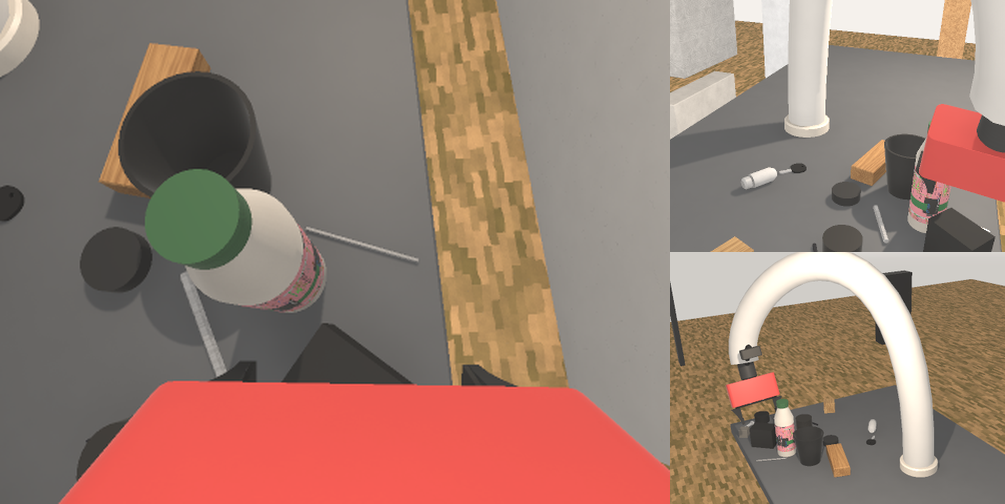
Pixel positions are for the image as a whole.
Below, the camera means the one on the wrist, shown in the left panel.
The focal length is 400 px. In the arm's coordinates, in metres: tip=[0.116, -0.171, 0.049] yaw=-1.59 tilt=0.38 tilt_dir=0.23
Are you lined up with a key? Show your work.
Key: pixel (0, 208)
Spot straight below the gripper: (361, 371)
Error right in the image ≈ -0.268 m
Error up in the image ≈ 0.101 m
Image right, in the arm's axes = (cos(yaw), sin(yaw)) = (cos(-1.59), sin(-1.59)) = (-0.019, -1.000)
Image up, in the arm's axes = (-sin(yaw), cos(yaw)) = (1.000, -0.019)
Move = error right × image right + error up × image up = -0.268 × (-0.019, -1.000) + 0.101 × (1.000, -0.019) = (0.106, 0.266) m
Goal = tip + move = (0.116, -0.171) + (0.106, 0.266) = (0.222, 0.095) m
Distance to move = √(0.106² + 0.266²) = 0.286 m
Lined up (within 0.02 m)? 0.286 ≥ 0.02, so no
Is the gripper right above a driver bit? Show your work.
Driver bit: pixel (362, 244)
Spot straight below the gripper: (361, 371)
Error right in the image ≈ 0.000 m
Error up in the image ≈ 0.073 m
Image right, in the arm's axes = (cos(yaw), sin(yaw)) = (cos(-1.59), sin(-1.59)) = (-0.019, -1.000)
Image up, in the arm's axes = (-sin(yaw), cos(yaw)) = (1.000, -0.019)
Move = error right × image right + error up × image up = 0.000 × (-0.019, -1.000) + 0.073 × (1.000, -0.019) = (0.073, -0.001) m
Goal = tip + move = (0.116, -0.171) + (0.073, -0.001) = (0.189, -0.172) m
Distance to move = √(0.073² + (-0.001)²) = 0.073 m
Lined up (within 0.02 m)? 0.073 ≥ 0.02, so no
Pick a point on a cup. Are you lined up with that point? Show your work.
Cup: pixel (193, 134)
Spot straight below the gripper: (361, 371)
Error right in the image ≈ -0.109 m
Error up in the image ≈ 0.139 m
Image right, in the arm's axes = (cos(yaw), sin(yaw)) = (cos(-1.59), sin(-1.59)) = (-0.019, -1.000)
Image up, in the arm's axes = (-sin(yaw), cos(yaw)) = (1.000, -0.019)
Move = error right × image right + error up × image up = -0.109 × (-0.019, -1.000) + 0.139 × (1.000, -0.019) = (0.141, 0.106) m
Goal = tip + move = (0.116, -0.171) + (0.141, 0.106) = (0.257, -0.065) m
Distance to move = √(0.141² + 0.106²) = 0.176 m
Lined up (within 0.02 m)? 0.176 ≥ 0.02, so no
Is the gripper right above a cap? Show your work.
Cap: pixel (115, 259)
Spot straight below the gripper: (361, 371)
Error right in the image ≈ -0.163 m
Error up in the image ≈ 0.061 m
Image right, in the arm's axes = (cos(yaw), sin(yaw)) = (cos(-1.59), sin(-1.59)) = (-0.019, -1.000)
Image up, in the arm's axes = (-sin(yaw), cos(yaw)) = (1.000, -0.019)
Move = error right × image right + error up × image up = -0.163 × (-0.019, -1.000) + 0.061 × (1.000, -0.019) = (0.064, 0.162) m
Goal = tip + move = (0.116, -0.171) + (0.064, 0.162) = (0.180, -0.009) m
Distance to move = √(0.064² + 0.162²) = 0.174 m
Lined up (within 0.02 m)? 0.174 ≥ 0.02, so no
